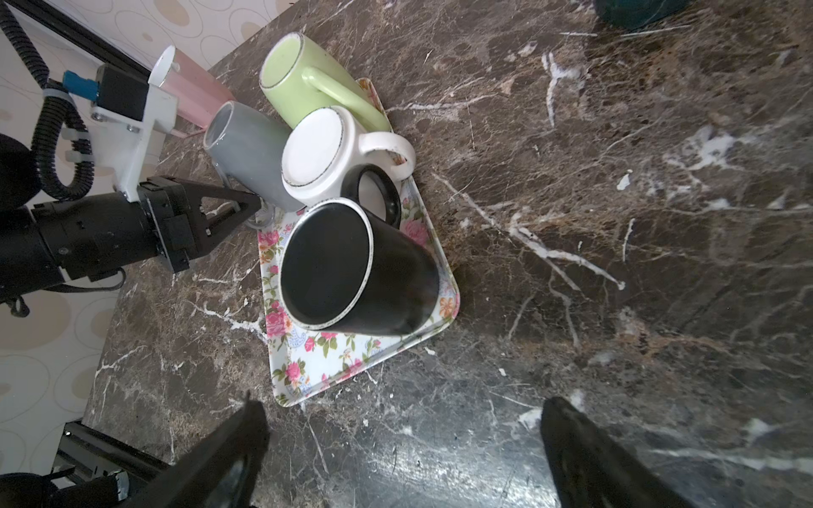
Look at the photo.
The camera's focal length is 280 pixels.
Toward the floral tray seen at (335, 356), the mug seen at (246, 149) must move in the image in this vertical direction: down.
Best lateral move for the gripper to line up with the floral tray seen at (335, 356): left.
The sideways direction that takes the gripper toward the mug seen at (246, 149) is left.
